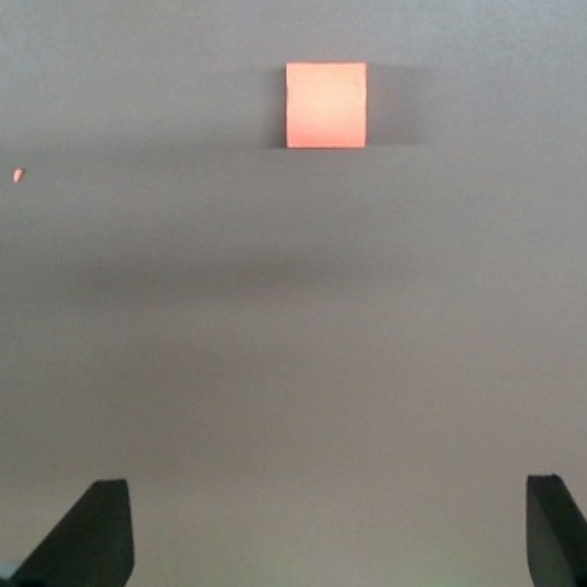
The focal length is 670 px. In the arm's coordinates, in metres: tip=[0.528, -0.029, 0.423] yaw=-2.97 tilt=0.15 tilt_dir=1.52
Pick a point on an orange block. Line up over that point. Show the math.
Orange block: at (325, 110)
Spot straight below the gripper: (373, 181)
Error right in the picture ≈ -0.033 m
Error up in the picture ≈ 0.066 m
Picture right, in the arm's axes = (cos(yaw), sin(yaw)) = (cos(-2.97), sin(-2.97)) = (-0.985, -0.171)
Picture up, in the arm's axes = (-sin(yaw), cos(yaw)) = (0.171, -0.985)
Move = error right × picture right + error up × picture up = -0.033 × (-0.985, -0.171) + 0.066 × (0.171, -0.985) = (0.044, -0.059) m
New position = tip + move = (0.528, -0.029) + (0.044, -0.059) = (0.572, -0.088) m
Distance to move = √(0.044² + (-0.059)²) = 0.074 m
Lined up before moving (within 0.02 m)? 0.074 ≥ 0.02, so no
